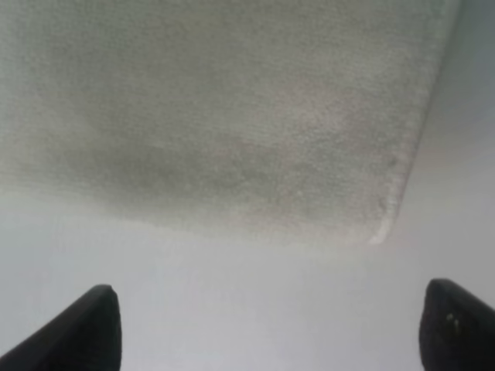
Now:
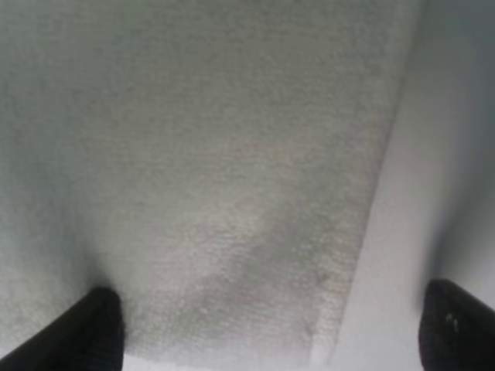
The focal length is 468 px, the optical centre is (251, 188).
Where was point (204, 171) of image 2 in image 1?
[308, 77]
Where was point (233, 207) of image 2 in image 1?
[324, 108]
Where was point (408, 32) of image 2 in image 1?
out of view
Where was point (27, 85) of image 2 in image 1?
out of view
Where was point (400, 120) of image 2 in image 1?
[455, 51]
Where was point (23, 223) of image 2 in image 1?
[170, 104]
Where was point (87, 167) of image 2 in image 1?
[225, 64]
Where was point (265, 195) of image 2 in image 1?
[350, 101]
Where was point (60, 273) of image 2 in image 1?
[187, 148]
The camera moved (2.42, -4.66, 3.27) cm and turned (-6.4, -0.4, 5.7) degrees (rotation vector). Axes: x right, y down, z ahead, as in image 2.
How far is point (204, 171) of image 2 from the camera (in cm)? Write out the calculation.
In image 1: (308, 77)
Lens distortion: small
Corrected for the turn = (308, 77) rotated by (6.4, 0.4, -5.7) degrees = (299, 14)
Shift in y = 14 - 171 = -157 px
Pixels from centre = 14 - 188 = -174 px
Depth = (focal length * move down - pixels from centre * move ahead) / shift = (468 * (-4.66) - (-174) * 3.27) / (-157) = (-2180.88 - (-568.98)) / (-157) = -1611.9 / (-157) = 10.3 cm
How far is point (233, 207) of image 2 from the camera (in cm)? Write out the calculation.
In image 1: (324, 108)
Lens distortion: small
Corrected for the turn = (324, 108) rotated by (6.4, 0.4, -5.7) degrees = (318, 46)
Shift in y = 46 - 207 = -161 px
Pixels from centre = 46 - 188 = -142 px
Depth = (focal length * move down - pixels from centre * move ahead) / shift = (468 * (-4.66) - (-142) * 3.27) / (-161) = (-2180.88 - (-464.34)) / (-161) = -1716.54 / (-161) = 10.7 cm
